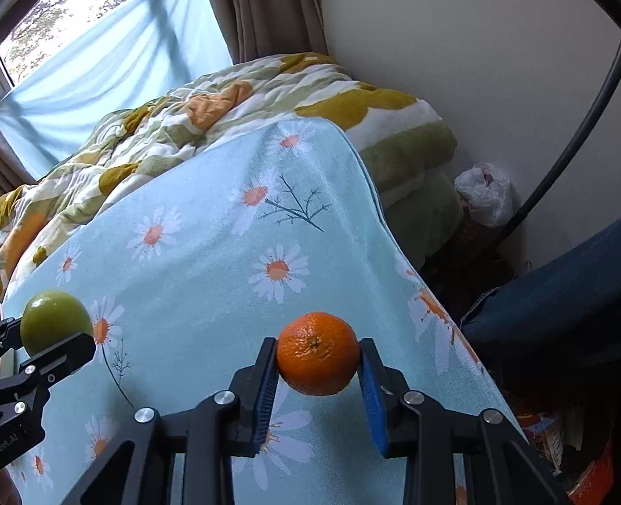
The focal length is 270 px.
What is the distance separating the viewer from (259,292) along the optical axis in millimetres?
168

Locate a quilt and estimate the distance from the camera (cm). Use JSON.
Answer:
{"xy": [148, 137], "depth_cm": 72.0}

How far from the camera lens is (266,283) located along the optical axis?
171 mm

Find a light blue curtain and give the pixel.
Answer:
[109,67]

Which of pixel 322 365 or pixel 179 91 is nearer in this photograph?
pixel 322 365

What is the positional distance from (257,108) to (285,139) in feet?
1.714

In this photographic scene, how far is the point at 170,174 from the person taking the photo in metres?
0.257

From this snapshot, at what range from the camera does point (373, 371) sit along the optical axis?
89 mm

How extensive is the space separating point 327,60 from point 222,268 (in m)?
0.958

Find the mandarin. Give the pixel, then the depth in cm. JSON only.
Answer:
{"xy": [318, 352], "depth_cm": 9.8}

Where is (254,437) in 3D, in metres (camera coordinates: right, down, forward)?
(-0.016, 0.052, 0.062)

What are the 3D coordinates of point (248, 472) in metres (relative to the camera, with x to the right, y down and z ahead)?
(-0.035, 0.120, 0.110)

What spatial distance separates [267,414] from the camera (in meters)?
0.078

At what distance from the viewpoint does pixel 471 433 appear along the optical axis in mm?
56

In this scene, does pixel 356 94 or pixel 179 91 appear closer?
pixel 356 94

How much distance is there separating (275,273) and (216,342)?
0.058 meters

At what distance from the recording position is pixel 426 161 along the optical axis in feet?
1.301

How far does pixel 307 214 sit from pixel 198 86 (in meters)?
0.990

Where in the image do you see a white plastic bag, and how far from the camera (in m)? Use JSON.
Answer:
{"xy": [485, 193], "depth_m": 0.514}

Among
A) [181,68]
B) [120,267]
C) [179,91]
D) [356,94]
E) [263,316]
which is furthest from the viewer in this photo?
[181,68]

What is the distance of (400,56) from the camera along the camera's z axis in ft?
2.040
